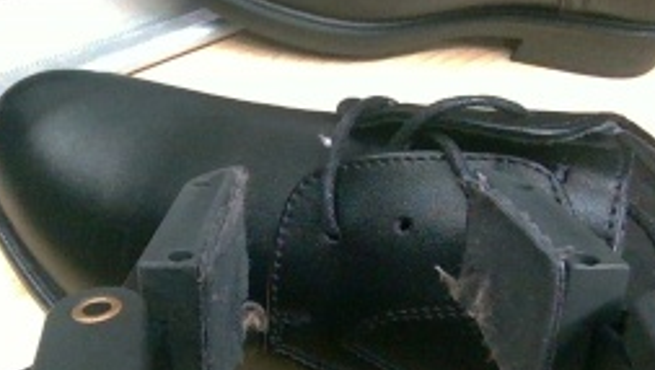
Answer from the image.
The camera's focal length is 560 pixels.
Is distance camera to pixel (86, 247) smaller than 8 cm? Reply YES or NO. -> NO
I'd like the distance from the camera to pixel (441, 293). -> 12.0 cm
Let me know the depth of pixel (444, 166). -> 12.4 cm
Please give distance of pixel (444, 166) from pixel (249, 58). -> 17.5 cm
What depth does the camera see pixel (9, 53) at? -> 25.8 cm
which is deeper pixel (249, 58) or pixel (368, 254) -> pixel (249, 58)
